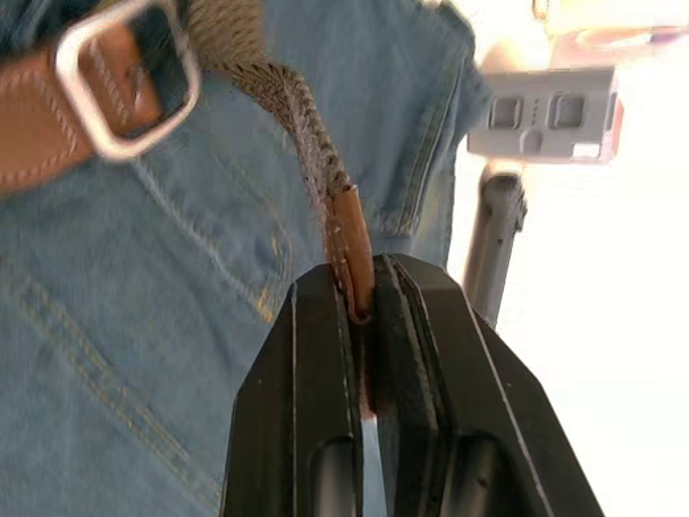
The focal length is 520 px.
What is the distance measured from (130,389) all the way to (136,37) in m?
0.121

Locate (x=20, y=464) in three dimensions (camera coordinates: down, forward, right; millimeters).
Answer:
(65, 160, -102)

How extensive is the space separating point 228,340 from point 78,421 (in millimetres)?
69

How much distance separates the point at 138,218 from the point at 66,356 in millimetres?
51

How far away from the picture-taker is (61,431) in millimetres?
170

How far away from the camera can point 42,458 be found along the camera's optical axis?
0.166 metres

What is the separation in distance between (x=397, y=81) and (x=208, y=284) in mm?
207

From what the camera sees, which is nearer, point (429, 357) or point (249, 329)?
point (429, 357)

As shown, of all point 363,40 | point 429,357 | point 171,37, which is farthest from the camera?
point 363,40

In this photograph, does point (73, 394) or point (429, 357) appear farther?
point (73, 394)

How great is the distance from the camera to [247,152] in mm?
222

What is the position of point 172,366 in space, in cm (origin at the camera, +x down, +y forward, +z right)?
(4.3, 20.4, -6.8)

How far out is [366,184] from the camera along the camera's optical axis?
0.327 metres

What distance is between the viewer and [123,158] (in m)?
0.169

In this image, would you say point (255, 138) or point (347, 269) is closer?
point (347, 269)

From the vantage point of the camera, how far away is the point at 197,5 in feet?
0.581

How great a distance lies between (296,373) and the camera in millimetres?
65

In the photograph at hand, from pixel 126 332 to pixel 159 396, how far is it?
0.111ft

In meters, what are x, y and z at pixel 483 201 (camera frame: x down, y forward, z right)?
(-0.064, 0.591, 0.154)

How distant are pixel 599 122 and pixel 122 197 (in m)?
0.436

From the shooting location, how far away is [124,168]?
0.171 m

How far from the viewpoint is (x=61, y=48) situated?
12.9 cm

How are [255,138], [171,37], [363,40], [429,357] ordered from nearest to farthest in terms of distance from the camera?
[429,357] < [171,37] < [255,138] < [363,40]
